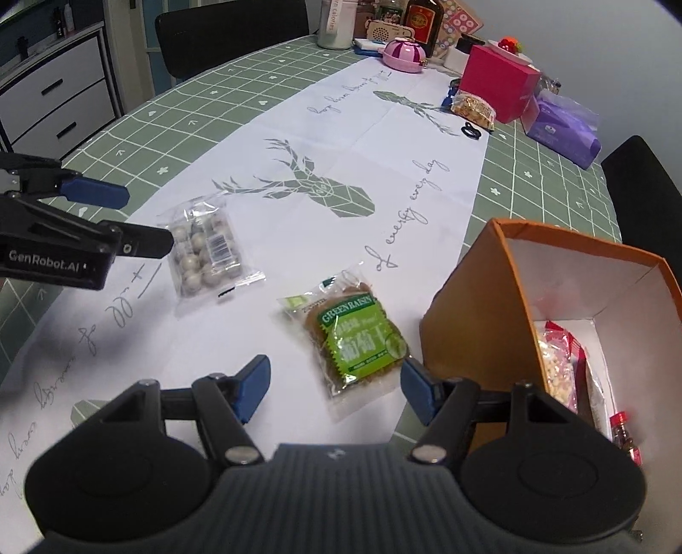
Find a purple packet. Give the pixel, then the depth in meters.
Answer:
[562,126], 0.415 meters

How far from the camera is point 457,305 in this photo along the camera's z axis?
0.581ft

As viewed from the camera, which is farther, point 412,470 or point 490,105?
point 490,105

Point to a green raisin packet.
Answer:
(358, 341)

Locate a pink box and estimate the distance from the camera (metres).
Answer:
[496, 85], 0.439 metres

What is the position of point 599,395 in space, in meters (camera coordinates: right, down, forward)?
(0.207, 0.085, 0.175)

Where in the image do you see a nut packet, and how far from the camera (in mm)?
[473, 108], 427 mm

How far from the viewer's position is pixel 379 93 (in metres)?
0.46

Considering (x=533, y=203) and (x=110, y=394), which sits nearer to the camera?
(x=110, y=394)

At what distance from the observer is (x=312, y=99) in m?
0.42

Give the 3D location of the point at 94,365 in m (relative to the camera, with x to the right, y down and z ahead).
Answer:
(-0.183, 0.060, 0.185)

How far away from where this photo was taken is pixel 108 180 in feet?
0.95

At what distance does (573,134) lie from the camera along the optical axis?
41.4cm

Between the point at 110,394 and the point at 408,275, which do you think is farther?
the point at 408,275

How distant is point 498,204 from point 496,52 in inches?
14.34

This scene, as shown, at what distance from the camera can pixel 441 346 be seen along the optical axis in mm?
194

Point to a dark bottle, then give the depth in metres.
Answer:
(421,21), 0.575 metres

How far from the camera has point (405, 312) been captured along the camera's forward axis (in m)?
0.24

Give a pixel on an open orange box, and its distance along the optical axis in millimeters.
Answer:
[469, 307], 162 millimeters

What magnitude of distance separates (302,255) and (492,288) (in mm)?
159

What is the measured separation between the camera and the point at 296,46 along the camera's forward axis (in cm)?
57.7

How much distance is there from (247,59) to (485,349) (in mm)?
667

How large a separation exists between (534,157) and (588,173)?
0.16m
